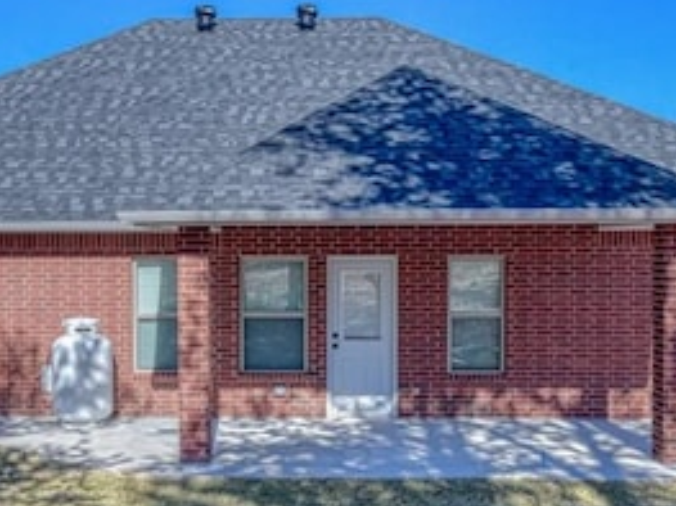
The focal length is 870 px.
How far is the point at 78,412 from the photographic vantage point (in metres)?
10.7

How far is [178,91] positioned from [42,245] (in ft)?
12.1

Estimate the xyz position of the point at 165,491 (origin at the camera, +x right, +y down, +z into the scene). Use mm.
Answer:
(-1621, 2240, 7978)

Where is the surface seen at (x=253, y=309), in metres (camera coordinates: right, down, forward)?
(-1.13, 0.74, 11.29)

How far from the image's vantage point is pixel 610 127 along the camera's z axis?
506 inches

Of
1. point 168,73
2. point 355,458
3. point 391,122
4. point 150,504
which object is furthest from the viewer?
point 168,73

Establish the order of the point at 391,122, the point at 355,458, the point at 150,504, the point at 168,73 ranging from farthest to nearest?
the point at 168,73 → the point at 391,122 → the point at 355,458 → the point at 150,504

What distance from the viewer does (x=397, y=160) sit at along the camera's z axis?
10.00 meters

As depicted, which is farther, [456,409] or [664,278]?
[456,409]

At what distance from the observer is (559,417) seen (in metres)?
11.5

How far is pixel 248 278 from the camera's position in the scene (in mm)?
11287

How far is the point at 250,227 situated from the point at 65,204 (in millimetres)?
2407

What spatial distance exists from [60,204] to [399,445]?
5183 mm

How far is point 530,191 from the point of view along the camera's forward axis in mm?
9356

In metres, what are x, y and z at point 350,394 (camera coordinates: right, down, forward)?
(0.14, 1.85, 11.38)

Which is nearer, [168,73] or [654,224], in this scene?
[654,224]

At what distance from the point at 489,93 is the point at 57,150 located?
20.8 ft

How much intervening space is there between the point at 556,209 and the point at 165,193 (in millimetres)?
4722

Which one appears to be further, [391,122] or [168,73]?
[168,73]

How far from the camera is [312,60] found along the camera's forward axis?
46.9 feet

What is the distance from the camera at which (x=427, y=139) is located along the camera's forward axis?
10.6 m

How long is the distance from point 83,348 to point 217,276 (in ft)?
6.33

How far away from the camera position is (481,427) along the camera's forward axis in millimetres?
10880
